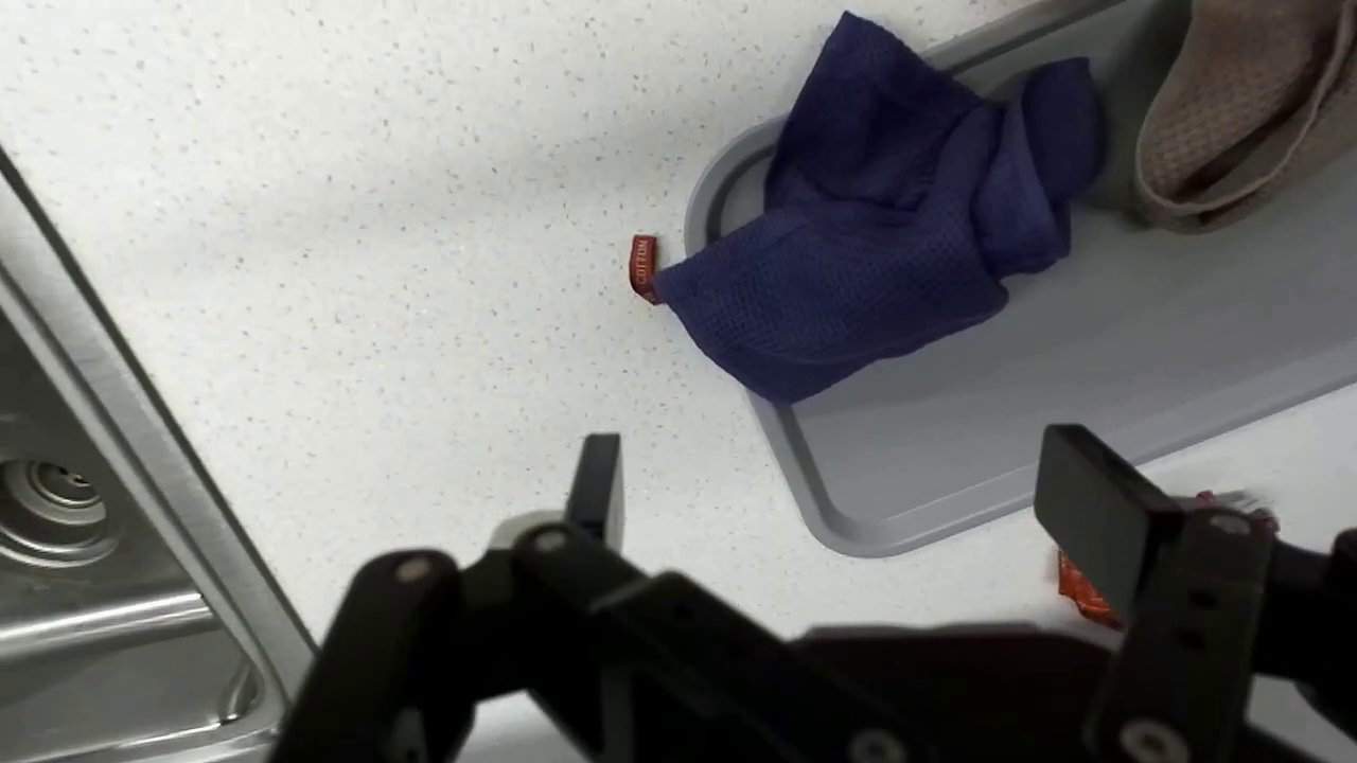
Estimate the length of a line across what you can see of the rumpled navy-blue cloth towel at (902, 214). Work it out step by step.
Real size ≈ 13.2 cm
Endpoints: (791, 111), (1002, 306)
Apparent size = √((1002 - 791)² + (306 - 111)²) = 287 px
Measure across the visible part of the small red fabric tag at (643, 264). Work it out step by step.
Real size ≈ 3.8 cm
Endpoints: (640, 234), (648, 302)
Apparent size = √((648 - 640)² + (302 - 234)²) = 68 px
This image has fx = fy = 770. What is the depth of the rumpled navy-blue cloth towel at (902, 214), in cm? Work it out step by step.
Depth = focal length · real size / apparent size = 770 · 13.2 / 287 = 35.4 cm
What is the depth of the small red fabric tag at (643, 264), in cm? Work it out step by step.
Depth = focal length · real size / apparent size = 770 · 3.8 / 68 = 43.0 cm
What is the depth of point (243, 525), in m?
0.468
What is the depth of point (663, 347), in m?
0.438
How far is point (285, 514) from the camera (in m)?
0.467
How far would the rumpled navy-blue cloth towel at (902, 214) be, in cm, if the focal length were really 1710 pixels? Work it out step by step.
Depth = focal length · real size / apparent size = 1710 · 13.2 / 287 = 78.6 cm
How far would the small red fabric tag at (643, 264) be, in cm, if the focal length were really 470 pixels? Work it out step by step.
Depth = focal length · real size / apparent size = 470 · 3.8 / 68 = 26.3 cm
